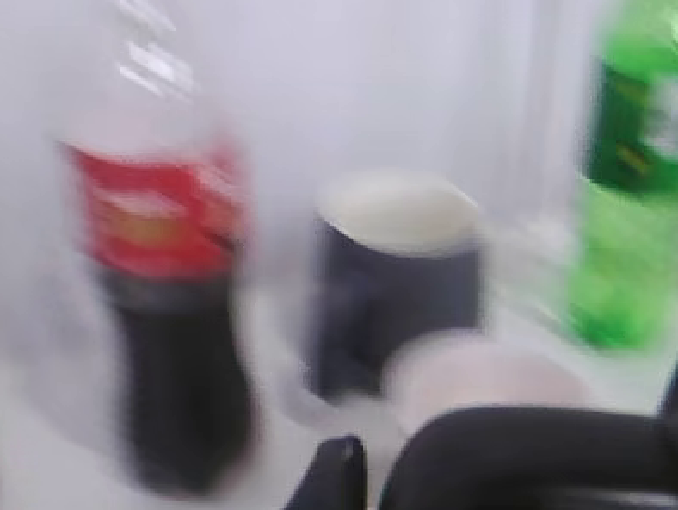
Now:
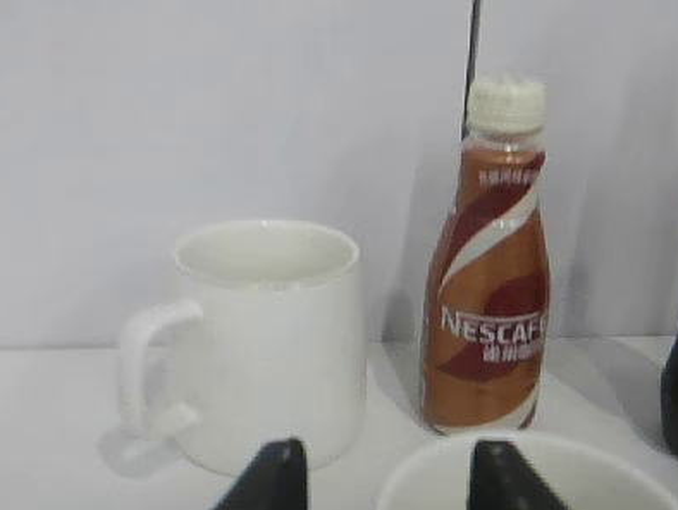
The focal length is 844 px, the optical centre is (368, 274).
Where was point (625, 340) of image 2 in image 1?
hidden
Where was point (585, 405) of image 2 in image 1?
[61, 445]
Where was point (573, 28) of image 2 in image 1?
out of view
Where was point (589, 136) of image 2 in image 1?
[12, 140]
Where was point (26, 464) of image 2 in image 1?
out of view
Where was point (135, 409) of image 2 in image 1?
out of view
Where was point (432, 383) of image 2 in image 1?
out of view
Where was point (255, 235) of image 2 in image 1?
out of view
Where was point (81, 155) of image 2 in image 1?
out of view
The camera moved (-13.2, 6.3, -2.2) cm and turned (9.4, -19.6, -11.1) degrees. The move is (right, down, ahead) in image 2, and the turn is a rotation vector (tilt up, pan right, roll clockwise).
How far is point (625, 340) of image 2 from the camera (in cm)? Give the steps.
In image 1: hidden, so can't triangulate
Depth ≈ 49.9 cm
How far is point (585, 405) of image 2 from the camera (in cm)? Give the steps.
In image 1: (61, 445)
Lens distortion: small
Without the rotation = (61, 445) rotated by (-9.4, 19.6, 11.1) degrees = (316, 544)
Disparity in x = 316 − 585 = -269 px
Pixels from centre = 316 − 368 = -52 px
Depth = (focal length × move right − pixels from centre × move ahead) ÷ disparity = (844 × (-13.2) − (-52) × (-2.2)) ÷ (-269) = (-11140.8 − 114.4) ÷ (-269) = -11255.2 ÷ (-269) = 41.8 cm
